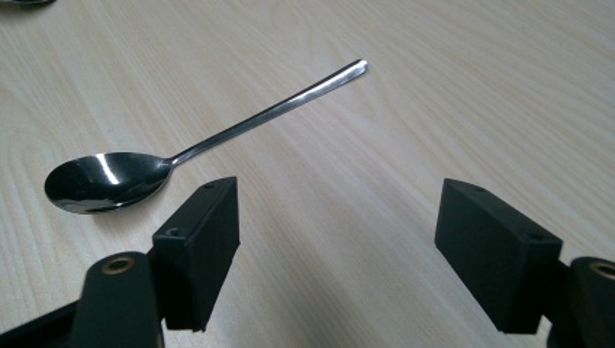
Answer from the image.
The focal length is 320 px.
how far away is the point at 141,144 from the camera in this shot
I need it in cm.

17.2 cm

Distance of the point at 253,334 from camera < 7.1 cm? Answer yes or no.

No

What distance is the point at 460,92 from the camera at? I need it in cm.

20.2 cm

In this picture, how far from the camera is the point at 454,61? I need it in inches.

8.4 in

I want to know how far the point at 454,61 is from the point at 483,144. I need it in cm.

6.6 cm

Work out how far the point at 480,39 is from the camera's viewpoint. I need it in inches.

8.9 in

